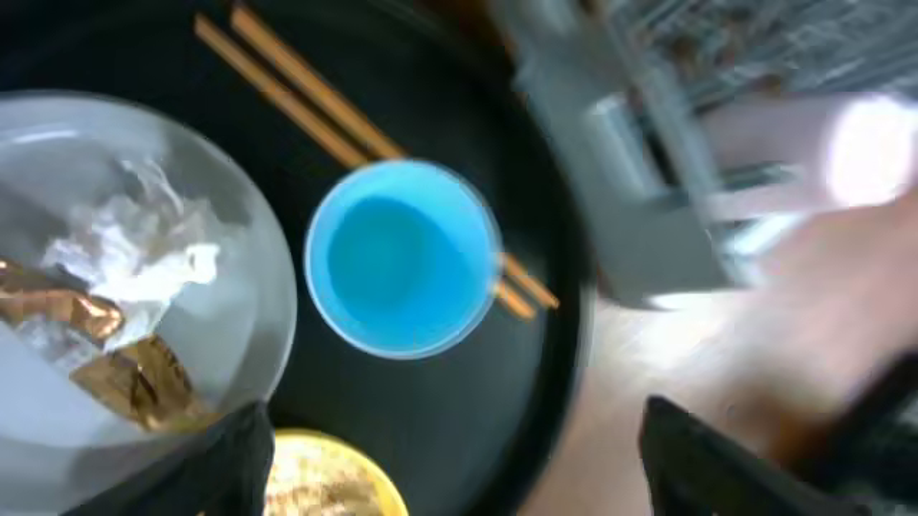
Question: How much is the width of the blue cup?
A. 0.040m
B. 0.179m
C. 0.085m
D. 0.375m
Answer: C

Question: From the camera, how far is the grey plate?
A. 0.257m
B. 0.150m
Answer: A

Question: What's the spatial distance between the white tissue near (136, 250) and the gold wrapper near (86, 330)?
A. 0.006m
B. 0.012m
C. 0.024m
D. 0.046m
Answer: D

